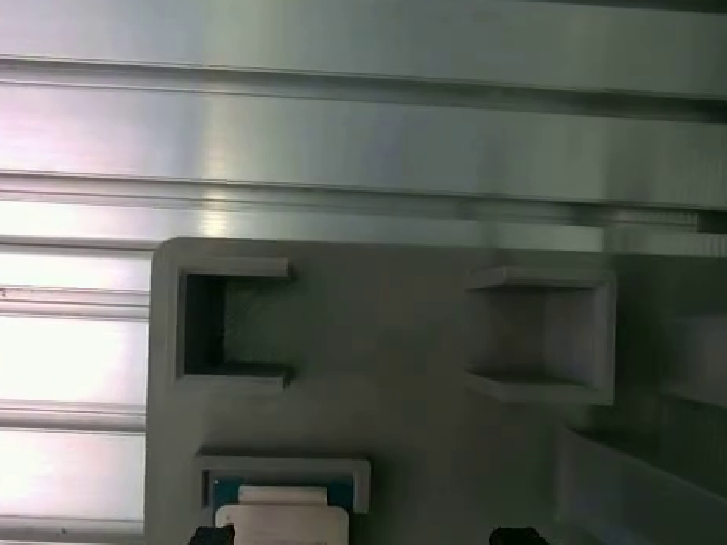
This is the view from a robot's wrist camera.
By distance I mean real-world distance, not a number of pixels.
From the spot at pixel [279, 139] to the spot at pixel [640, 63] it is 5.2 inches.
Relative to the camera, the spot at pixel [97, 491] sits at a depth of 8.1 inches.
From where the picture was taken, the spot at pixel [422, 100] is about 8.8 inches away.
